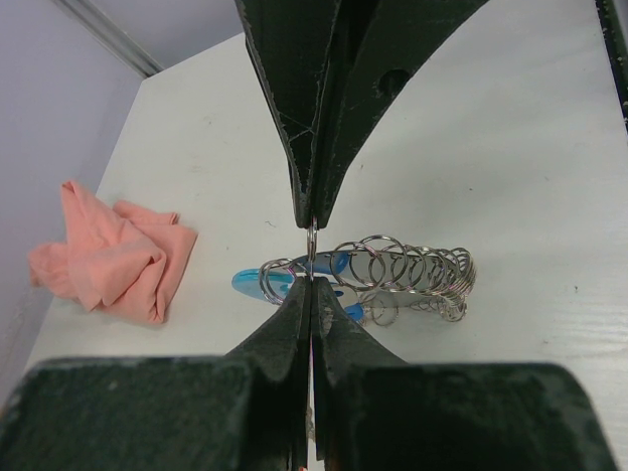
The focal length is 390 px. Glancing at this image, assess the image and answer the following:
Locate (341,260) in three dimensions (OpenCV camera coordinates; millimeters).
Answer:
(11, 10, 153)

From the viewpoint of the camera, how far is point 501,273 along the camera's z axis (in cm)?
27.3

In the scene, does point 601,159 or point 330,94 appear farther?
point 601,159

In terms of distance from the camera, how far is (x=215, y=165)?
50.7cm

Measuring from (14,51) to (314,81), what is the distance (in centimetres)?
72.3

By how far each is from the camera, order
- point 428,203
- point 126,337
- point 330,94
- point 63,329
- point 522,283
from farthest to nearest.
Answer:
1. point 63,329
2. point 126,337
3. point 428,203
4. point 522,283
5. point 330,94

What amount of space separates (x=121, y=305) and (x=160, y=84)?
448 mm

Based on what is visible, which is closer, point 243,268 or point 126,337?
point 243,268

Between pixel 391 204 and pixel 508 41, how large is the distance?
0.19 m

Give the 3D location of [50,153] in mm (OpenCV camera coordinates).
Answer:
(-420, -131, 624)

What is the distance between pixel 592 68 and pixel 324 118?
0.31 metres

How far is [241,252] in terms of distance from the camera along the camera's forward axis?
41.6cm

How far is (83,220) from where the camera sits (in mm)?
497

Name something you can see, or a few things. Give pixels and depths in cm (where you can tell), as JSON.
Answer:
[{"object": "keyring", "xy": [412, 273]}, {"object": "table", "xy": [514, 145], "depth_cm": 30.9}]

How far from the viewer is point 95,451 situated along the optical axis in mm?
30

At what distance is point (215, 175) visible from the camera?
0.50 meters

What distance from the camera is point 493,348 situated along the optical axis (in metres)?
0.26

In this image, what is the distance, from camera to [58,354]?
0.51m
